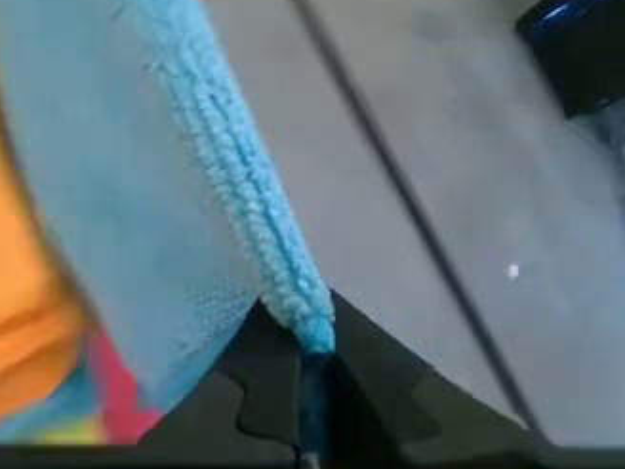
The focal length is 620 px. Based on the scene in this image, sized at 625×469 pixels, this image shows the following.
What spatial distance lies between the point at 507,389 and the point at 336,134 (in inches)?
34.47

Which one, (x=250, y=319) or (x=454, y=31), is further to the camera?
(x=454, y=31)

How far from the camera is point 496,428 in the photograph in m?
0.07

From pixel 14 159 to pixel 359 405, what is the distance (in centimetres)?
17.1

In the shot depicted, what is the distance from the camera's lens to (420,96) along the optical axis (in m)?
2.17

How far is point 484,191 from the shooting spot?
7.069 ft

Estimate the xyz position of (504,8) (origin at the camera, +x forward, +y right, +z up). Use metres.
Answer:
(2.766, 0.812, 0.975)

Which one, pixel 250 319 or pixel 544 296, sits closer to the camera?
pixel 250 319

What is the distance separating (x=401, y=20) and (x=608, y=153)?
44.03 inches

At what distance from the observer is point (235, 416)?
64 mm

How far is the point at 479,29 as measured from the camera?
258.5 centimetres

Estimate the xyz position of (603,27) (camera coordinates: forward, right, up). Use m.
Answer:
(2.548, 1.119, 0.808)

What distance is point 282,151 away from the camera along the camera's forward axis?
1699mm

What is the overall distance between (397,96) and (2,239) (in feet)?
6.55

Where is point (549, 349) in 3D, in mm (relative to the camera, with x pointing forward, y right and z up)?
(2013, 718, -353)

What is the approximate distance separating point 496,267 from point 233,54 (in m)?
1.04

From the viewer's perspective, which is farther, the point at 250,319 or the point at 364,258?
the point at 364,258

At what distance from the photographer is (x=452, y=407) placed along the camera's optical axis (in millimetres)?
70

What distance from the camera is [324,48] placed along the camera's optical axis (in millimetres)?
1982

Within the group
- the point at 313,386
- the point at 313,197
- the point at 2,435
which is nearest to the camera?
the point at 313,386

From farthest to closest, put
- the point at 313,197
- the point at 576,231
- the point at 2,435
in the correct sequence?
the point at 576,231 > the point at 313,197 > the point at 2,435

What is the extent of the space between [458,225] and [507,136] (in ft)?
1.87

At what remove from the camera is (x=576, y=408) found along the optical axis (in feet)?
6.48
